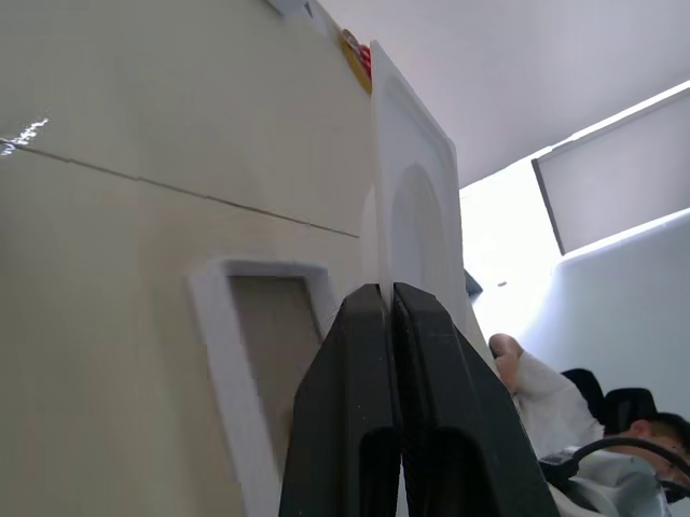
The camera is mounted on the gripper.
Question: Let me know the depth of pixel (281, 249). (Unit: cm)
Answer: Approximately 25.8 centimetres

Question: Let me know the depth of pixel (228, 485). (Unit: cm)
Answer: Approximately 15.9 centimetres

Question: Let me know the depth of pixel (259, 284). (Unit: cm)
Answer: Approximately 22.5 centimetres

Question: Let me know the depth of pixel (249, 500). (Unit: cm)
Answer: Approximately 16.4 centimetres

